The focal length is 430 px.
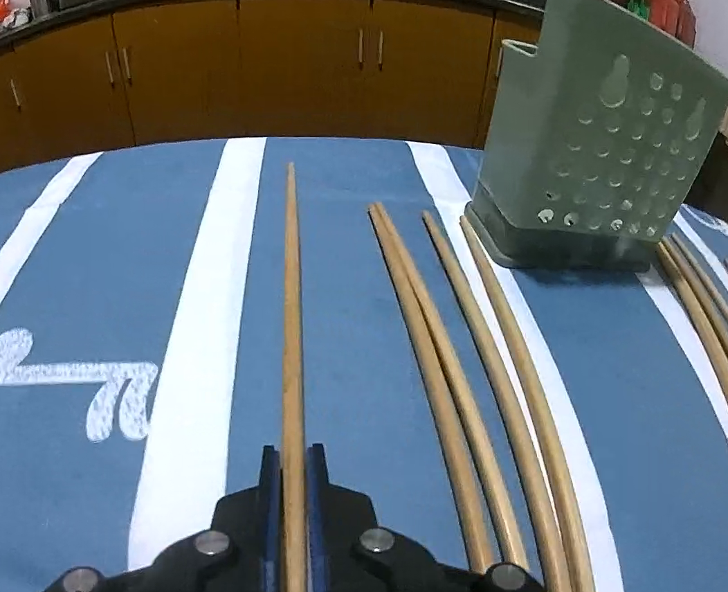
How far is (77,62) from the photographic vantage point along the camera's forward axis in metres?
0.97

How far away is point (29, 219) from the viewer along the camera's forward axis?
21.1 centimetres

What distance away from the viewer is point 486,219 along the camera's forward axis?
228 millimetres

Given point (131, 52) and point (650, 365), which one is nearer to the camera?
point (650, 365)

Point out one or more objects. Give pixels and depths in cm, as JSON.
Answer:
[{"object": "green perforated caddy", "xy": [612, 133], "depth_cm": 16.6}]

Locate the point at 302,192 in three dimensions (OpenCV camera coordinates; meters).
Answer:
(-0.035, -0.061, 0.244)

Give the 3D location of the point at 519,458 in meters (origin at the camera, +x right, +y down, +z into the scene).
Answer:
(0.056, 0.054, 0.135)

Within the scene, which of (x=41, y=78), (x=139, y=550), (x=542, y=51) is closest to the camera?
(x=139, y=550)

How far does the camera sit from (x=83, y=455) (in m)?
0.11

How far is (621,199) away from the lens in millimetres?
197

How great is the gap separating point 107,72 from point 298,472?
1418 millimetres

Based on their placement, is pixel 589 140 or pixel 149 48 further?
pixel 149 48

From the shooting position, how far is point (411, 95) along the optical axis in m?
1.26

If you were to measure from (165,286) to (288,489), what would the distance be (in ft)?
0.37

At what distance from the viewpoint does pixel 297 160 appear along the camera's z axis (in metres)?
0.27

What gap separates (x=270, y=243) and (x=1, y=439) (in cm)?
15.2

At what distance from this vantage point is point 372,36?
1.11m

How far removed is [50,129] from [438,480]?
1597mm
